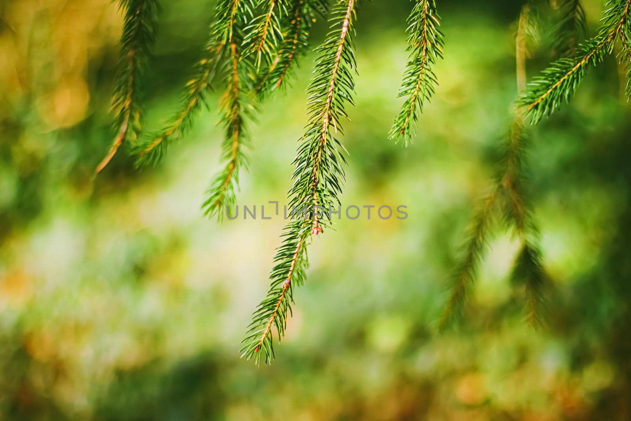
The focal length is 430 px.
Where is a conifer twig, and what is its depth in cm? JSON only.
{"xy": [231, 139], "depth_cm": 29.9}
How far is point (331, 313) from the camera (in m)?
0.448
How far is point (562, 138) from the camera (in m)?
0.459
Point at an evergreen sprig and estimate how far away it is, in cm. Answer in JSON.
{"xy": [510, 208], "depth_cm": 38.7}
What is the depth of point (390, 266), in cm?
45.3
